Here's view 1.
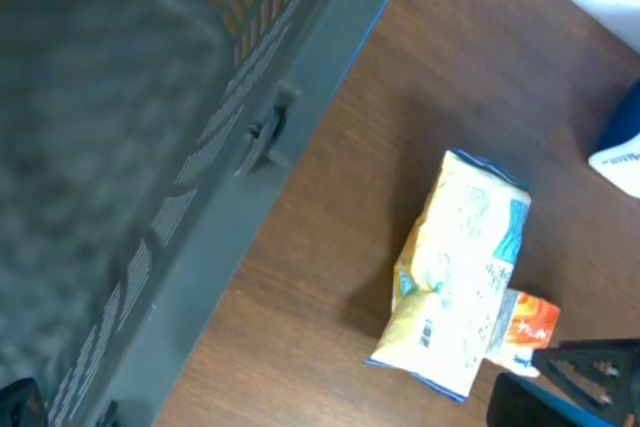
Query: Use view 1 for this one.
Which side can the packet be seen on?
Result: Right
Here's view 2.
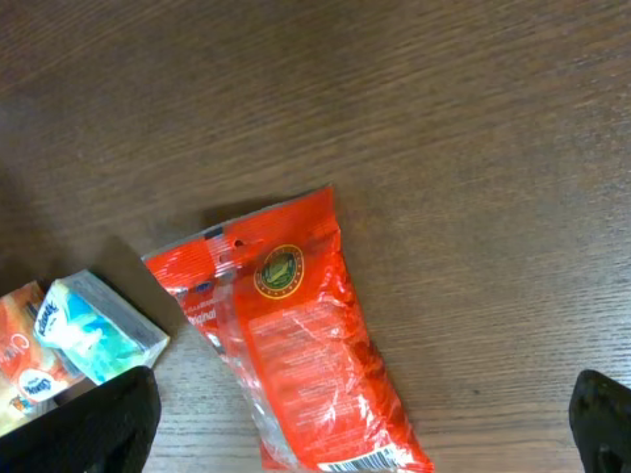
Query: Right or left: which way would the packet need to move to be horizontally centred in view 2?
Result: Right
